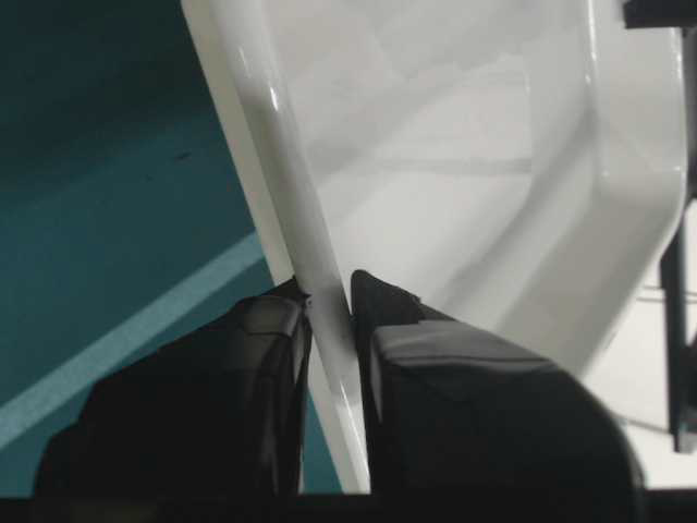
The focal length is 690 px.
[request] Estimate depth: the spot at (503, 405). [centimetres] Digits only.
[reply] 9.0
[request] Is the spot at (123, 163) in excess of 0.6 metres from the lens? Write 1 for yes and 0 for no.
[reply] 0
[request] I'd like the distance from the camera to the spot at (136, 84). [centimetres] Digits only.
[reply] 22.7
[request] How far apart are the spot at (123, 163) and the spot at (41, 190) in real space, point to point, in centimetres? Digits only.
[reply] 2.9
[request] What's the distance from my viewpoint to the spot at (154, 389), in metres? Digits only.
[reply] 0.090
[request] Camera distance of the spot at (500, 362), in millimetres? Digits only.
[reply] 101
